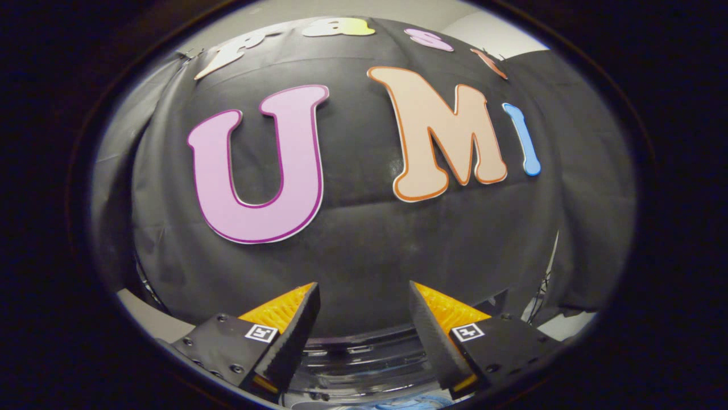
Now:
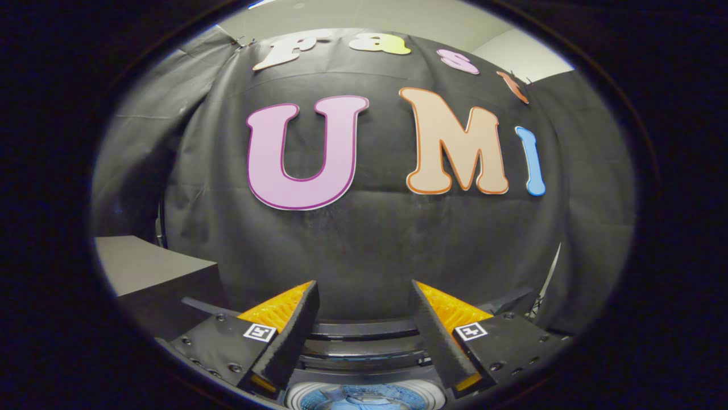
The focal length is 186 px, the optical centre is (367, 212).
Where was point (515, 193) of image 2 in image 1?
[513, 177]
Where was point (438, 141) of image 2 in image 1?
[426, 129]
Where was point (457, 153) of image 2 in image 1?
[449, 141]
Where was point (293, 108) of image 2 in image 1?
[235, 114]
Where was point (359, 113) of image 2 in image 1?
[318, 105]
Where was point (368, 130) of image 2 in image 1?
[332, 126]
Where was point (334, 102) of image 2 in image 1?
[284, 98]
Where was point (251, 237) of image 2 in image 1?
[226, 277]
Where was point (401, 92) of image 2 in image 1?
[370, 73]
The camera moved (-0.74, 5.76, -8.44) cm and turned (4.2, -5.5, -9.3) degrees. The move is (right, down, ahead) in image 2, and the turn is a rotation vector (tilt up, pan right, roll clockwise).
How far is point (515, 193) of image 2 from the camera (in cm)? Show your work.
Match in image 1: (513, 177)
Lens distortion: too large to triangulate
Depth ≈ 40.8 cm
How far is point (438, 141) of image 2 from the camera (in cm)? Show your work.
Match in image 1: (426, 129)
Lens distortion: too large to triangulate
Depth ≈ 37.9 cm
